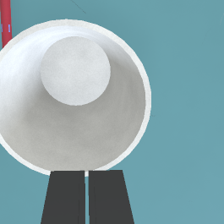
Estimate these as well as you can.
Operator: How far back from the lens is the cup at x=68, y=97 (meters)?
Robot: 0.247 meters or so.
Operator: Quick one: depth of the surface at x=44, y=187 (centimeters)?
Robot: It's 27.8 centimeters away.
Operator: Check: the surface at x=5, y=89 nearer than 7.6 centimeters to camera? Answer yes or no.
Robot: no
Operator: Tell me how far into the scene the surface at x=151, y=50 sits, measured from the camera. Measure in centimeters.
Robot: Estimated at 24.3 centimeters.
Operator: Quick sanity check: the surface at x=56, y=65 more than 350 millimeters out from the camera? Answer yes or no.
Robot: no
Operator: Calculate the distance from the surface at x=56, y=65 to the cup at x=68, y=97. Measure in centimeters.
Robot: That's roughly 2.8 centimeters.
